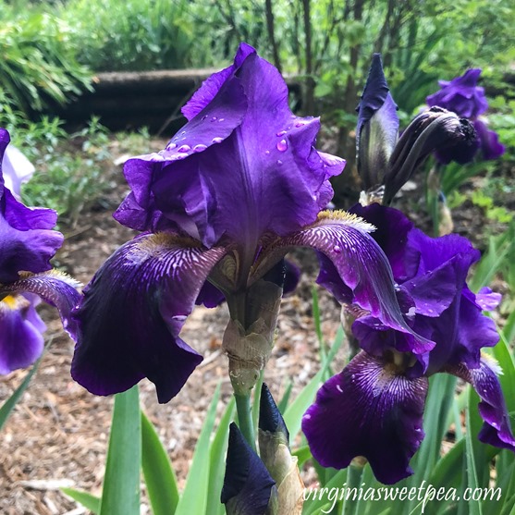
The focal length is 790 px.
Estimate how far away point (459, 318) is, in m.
0.39
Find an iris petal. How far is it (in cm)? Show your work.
Position in the image: (141, 316)
Endpoints: (103, 394), (178, 239)
Size in pixels = sqrt((178 - 103)^2 + (394 - 239)^2) = 172 px
Actual size: about 5.8 cm
Distance from the camera = focal length * actual size / size in pixels = 790 * 5.8 / 172 = 26.6 cm
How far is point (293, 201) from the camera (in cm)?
29.1
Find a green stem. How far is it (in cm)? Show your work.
Position in the image: (245, 418)
Endpoints: (240, 395), (254, 450)
Size in pixels = sqrt((254 - 240)^2 + (450 - 395)^2) = 57 px
Actual size: about 2.2 cm
Distance from the camera = focal length * actual size / size in pixels = 790 * 2.2 / 57 = 30.5 cm
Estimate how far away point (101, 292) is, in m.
0.27
